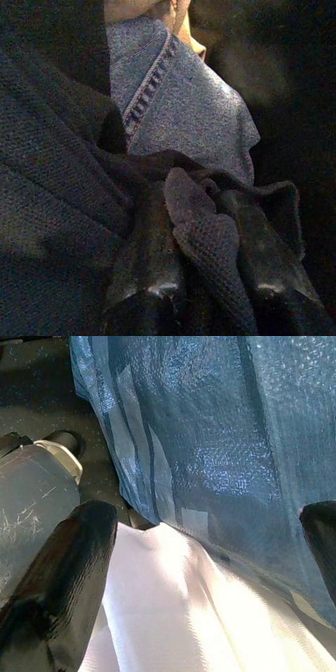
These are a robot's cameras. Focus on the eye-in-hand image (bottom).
Of the two, the surface at (10,462) and the surface at (331,434), the farther is the surface at (10,462).
In this image, the depth of the blue tarp near (238,427) is roughly 16.6 centimetres.
Depth comparison of the surface at (49,560) and the surface at (325,457): the farther is the surface at (325,457).
The photo places the surface at (54,573) at a depth of 6.1 centimetres.
The Euclidean distance from the surface at (331,434) to the surface at (10,462) measures 17.8 centimetres.
